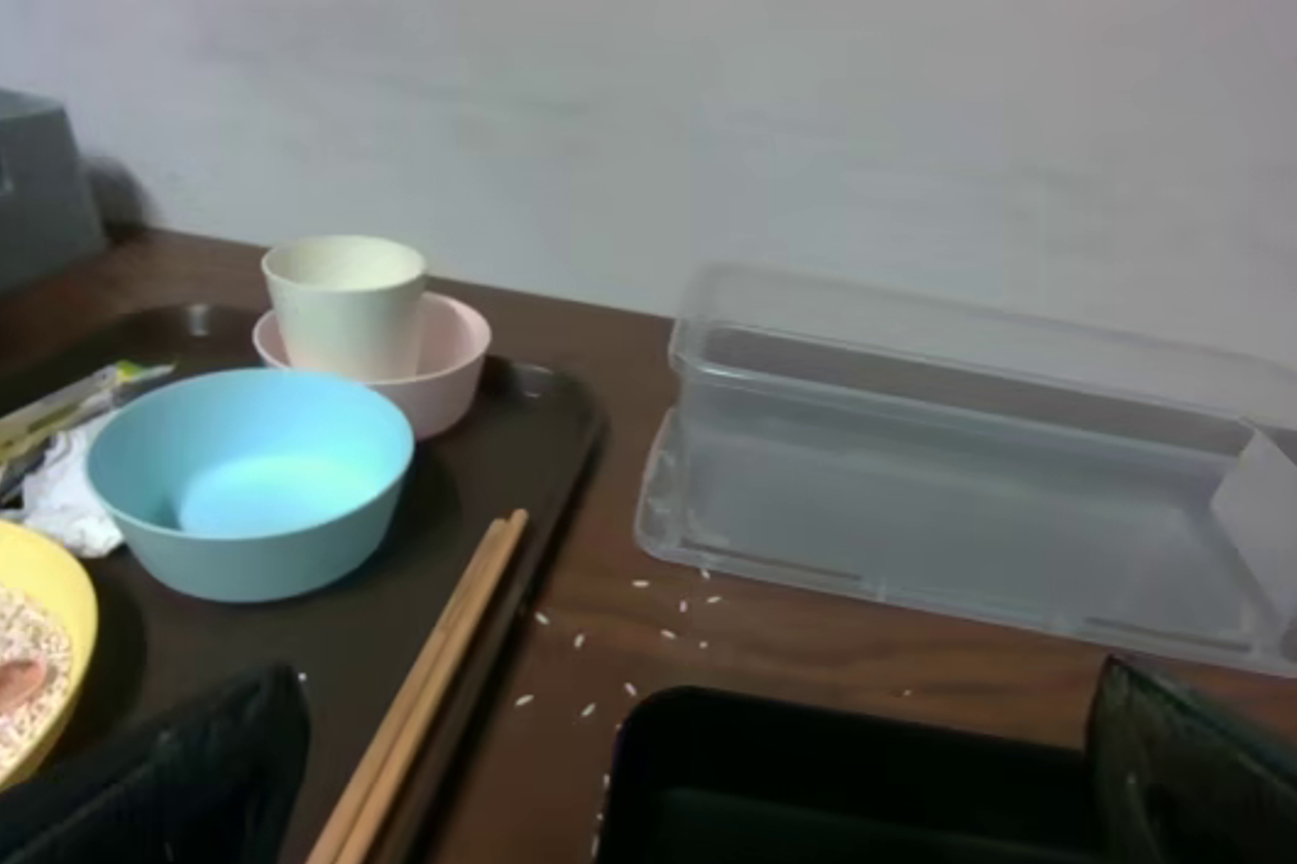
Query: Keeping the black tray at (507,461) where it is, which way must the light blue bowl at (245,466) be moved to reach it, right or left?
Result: right
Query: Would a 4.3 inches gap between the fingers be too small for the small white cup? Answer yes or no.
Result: No
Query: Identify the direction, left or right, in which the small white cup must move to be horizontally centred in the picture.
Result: right
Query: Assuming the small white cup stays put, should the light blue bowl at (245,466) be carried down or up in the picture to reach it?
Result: up
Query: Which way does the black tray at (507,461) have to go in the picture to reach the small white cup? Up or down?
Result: up
